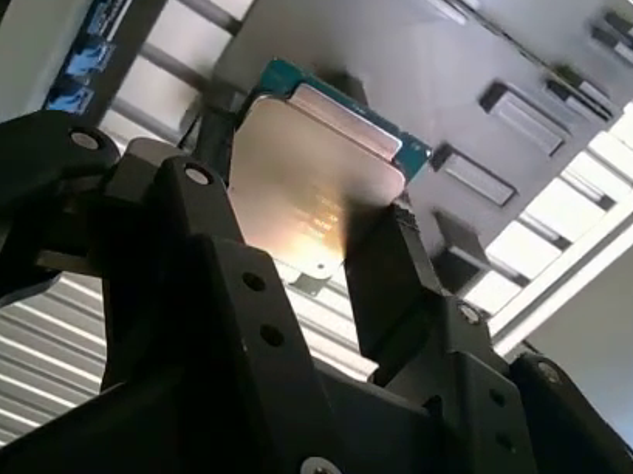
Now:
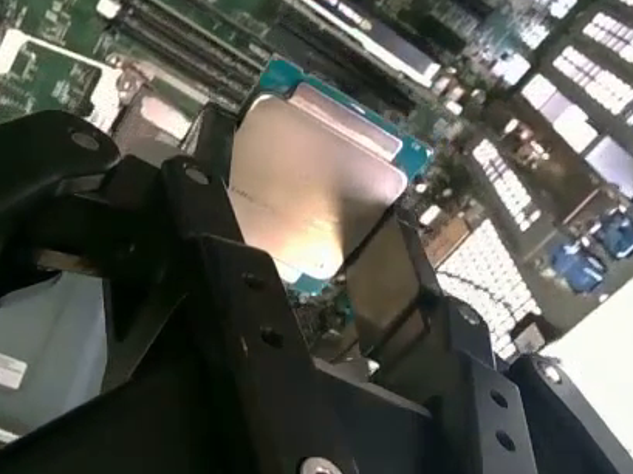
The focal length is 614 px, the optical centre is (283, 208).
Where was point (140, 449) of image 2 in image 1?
on the gripper
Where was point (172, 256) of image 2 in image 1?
on the gripper
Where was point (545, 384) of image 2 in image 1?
on the gripper
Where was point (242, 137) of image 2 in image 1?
moved
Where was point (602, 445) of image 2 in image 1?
on the gripper
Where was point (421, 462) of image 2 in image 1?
on the gripper
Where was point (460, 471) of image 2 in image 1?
on the gripper
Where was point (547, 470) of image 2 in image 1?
on the gripper
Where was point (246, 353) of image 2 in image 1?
on the gripper
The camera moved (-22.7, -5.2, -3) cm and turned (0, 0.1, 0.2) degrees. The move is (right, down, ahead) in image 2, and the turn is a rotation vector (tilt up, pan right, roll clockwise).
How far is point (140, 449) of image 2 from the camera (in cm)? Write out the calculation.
In image 1: it moves with the camera, so can't triangulate
Depth by eye: about 6.6 cm
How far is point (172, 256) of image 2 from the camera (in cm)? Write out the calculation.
In image 1: it moves with the camera, so can't triangulate
Depth by eye: about 9.5 cm
